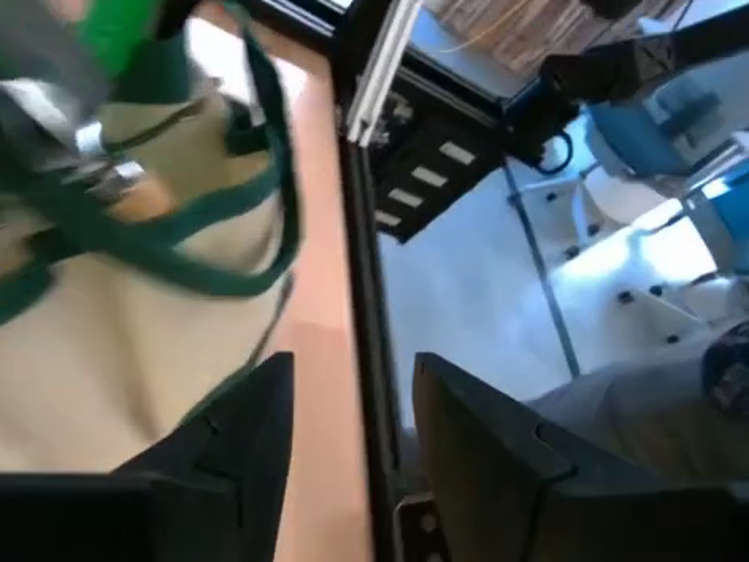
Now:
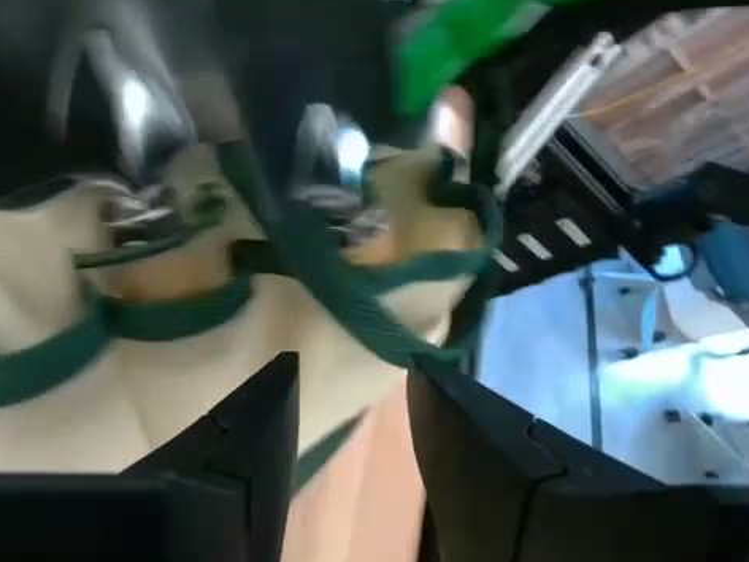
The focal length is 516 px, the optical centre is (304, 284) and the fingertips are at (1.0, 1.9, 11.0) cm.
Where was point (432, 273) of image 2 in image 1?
[228, 209]
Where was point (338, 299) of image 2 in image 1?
[140, 256]
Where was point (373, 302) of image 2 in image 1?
[180, 251]
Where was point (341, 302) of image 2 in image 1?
[145, 258]
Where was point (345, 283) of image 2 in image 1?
[138, 241]
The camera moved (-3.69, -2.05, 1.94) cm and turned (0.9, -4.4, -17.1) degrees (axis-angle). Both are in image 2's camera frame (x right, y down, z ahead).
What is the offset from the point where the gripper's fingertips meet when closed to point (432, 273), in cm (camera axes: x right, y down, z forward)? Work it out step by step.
Match in image 1: (228, 209)
Lens distortion: small
With the camera's turn undone = (228, 209) rotated by (-0.9, 4.4, 17.1) degrees = (292, 205)
Disparity in x = 292 - 432 = -140 px
Pixels from centre = 292 - 304 = -12 px
Depth = (focal length * move right - pixels from centre * move ahead) / disparity = (516 * (-3.69) - (-12) * 1.94) / (-140) = (-1904.04 - (-23.28)) / (-140) = -1880.76 / (-140) = 13.4 cm
Right of the camera = (x - centre x) * depth / focal length = (432 - 304) * 13.4 / 516 = 3.3 cm
Down from the camera = (y - centre y) * depth / focal length = (273 - 284) * 13.4 / 516 = -0.3 cm
From the fingertips = (right, down, depth) - fingertips = (3.3, -0.3, 13.4) - (1.0, 1.9, 11.0) = (2.3, -2.2, 2.4) cm
Between the fingers? no
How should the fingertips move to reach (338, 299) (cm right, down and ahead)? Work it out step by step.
Match in image 1: (140, 256)
Lens distortion: small
With the camera's turn undone = (140, 256) rotated by (-0.9, 4.4, 17.1) degrees = (196, 224)
Disparity in x = 196 - 338 = -142 px
Pixels from centre = 196 - 304 = -108 px
Depth = (focal length * move right - pixels from centre * move ahead) / disparity = (516 * (-3.69) - (-108) * 1.94) / (-142) = (-1904.04 - (-209.52)) / (-142) = -1694.52 / (-142) = 11.9 cm
Right of the camera = (x - centre x) * depth / focal length = (338 - 304) * 11.9 / 516 = 0.8 cm
Down from the camera = (y - centre y) * depth / focal length = (299 - 284) * 11.9 / 516 = 0.3 cm
From the fingertips = (right, down, depth) - fingertips = (0.8, 0.3, 11.9) - (1.0, 1.9, 11.0) = (-0.2, -1.6, 0.9) cm
Between the fingers? maybe
